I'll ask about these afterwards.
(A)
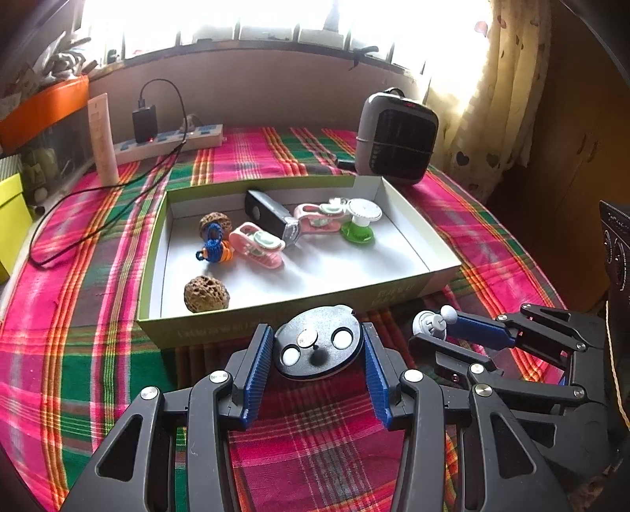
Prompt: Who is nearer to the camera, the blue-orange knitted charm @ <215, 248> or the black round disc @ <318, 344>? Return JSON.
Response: {"result": "black round disc"}

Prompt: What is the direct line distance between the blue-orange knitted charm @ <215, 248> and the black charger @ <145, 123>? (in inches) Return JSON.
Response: {"result_in": 14.1}

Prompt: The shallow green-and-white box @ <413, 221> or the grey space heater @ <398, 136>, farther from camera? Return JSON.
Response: {"result": "grey space heater"}

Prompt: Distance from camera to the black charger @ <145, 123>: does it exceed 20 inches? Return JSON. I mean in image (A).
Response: {"result": false}

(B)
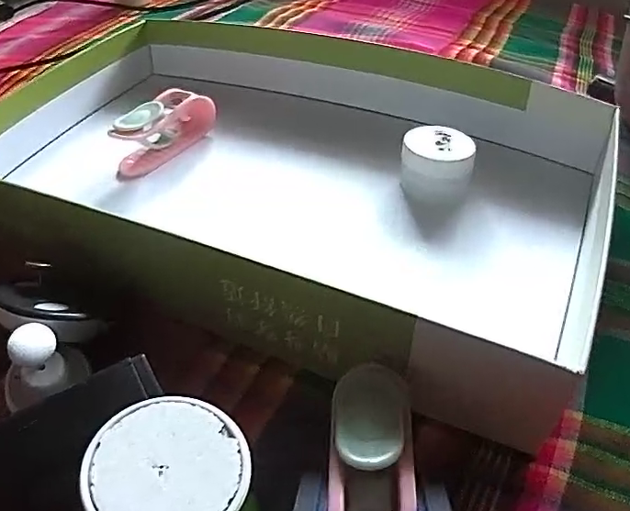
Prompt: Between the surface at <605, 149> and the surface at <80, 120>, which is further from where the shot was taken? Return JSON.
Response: {"result": "surface at <80, 120>"}

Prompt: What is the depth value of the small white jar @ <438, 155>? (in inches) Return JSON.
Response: {"result_in": 7.7}

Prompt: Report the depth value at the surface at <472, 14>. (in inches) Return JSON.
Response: {"result_in": 15.7}

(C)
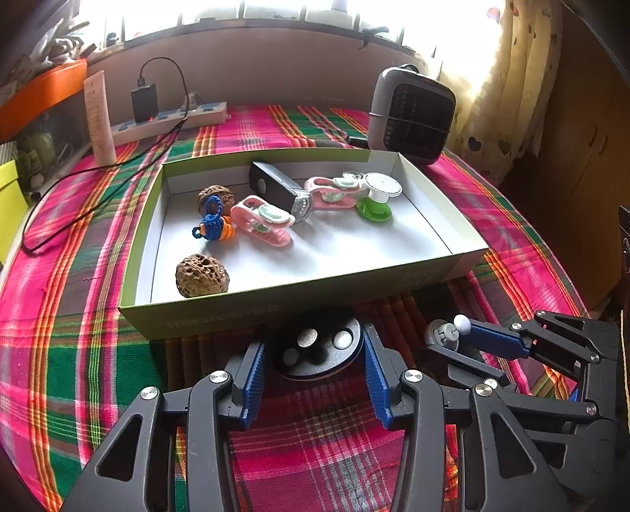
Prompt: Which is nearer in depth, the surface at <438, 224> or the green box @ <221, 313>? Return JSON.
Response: {"result": "green box @ <221, 313>"}

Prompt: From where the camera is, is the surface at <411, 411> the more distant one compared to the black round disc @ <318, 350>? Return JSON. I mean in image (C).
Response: {"result": false}

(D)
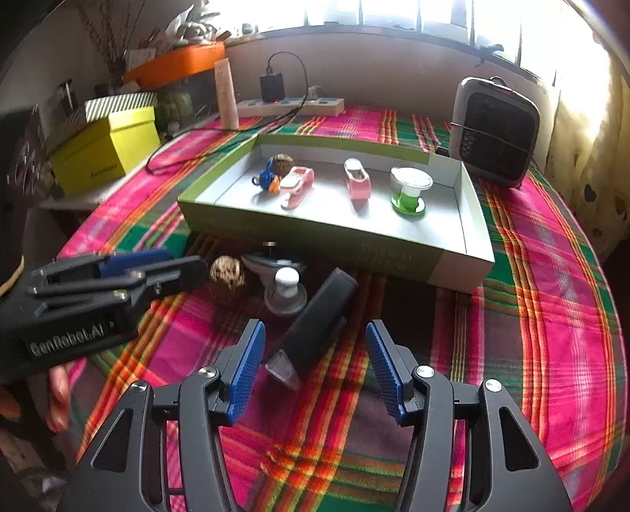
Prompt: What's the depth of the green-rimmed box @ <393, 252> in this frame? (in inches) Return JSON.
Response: {"result_in": 5.6}

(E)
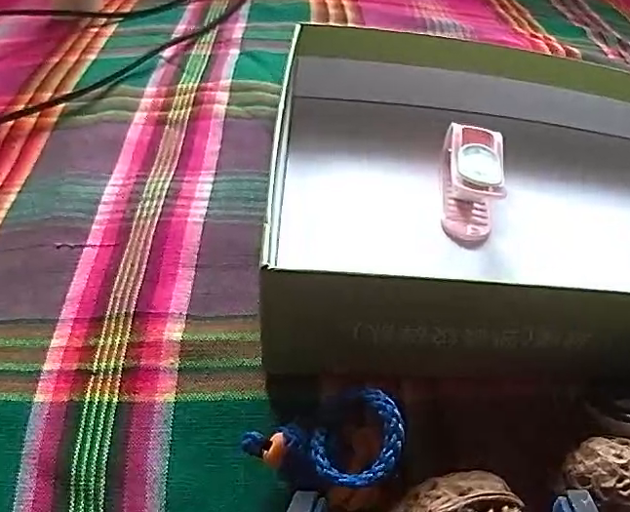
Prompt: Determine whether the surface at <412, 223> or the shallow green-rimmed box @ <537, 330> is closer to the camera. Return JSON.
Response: {"result": "shallow green-rimmed box @ <537, 330>"}

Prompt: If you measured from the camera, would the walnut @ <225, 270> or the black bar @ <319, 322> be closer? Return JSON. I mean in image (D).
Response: {"result": "black bar"}

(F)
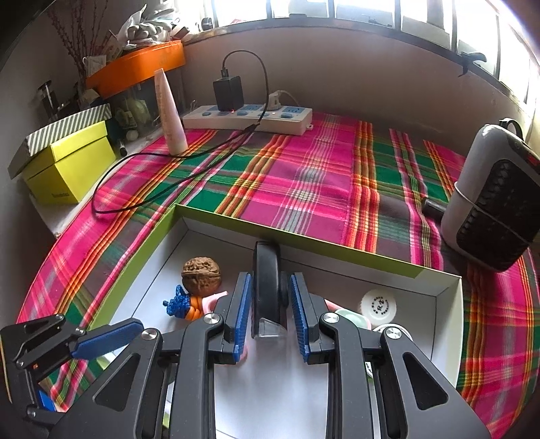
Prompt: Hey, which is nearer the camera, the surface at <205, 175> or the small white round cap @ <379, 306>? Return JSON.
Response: {"result": "small white round cap @ <379, 306>"}

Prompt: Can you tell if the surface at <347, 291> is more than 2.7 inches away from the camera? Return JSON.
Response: {"result": true}

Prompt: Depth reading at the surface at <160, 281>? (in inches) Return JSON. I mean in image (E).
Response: {"result_in": 6.8}

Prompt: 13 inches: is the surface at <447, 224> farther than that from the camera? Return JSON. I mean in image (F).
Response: {"result": false}

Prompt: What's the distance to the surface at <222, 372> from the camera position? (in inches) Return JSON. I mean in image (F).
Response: {"result_in": 4.4}

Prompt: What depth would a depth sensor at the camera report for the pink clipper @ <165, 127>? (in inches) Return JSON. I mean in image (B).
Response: {"result_in": 8.8}

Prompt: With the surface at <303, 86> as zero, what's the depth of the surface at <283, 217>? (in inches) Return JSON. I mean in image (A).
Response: {"result_in": -10.7}

